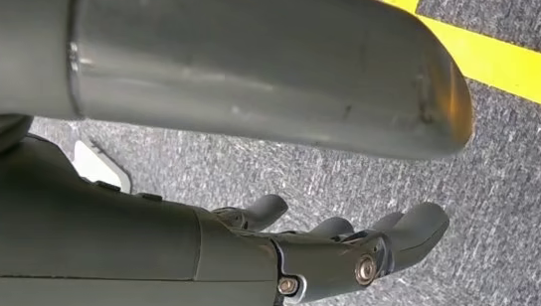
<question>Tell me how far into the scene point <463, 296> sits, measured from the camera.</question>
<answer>In camera coordinates, point <463, 296> has a depth of 73.4 cm.</answer>
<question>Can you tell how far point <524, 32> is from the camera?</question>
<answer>The estimated depth of point <524, 32> from the camera is 62.3 cm.</answer>
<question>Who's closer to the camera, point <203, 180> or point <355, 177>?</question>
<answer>Between point <203, 180> and point <355, 177>, the lens is nearest to point <355, 177>.</answer>
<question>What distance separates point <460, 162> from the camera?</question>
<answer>The image puts point <460, 162> at a depth of 71.2 cm.</answer>
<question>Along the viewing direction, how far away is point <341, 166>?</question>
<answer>The range from the camera to point <341, 166> is 87.6 cm.</answer>
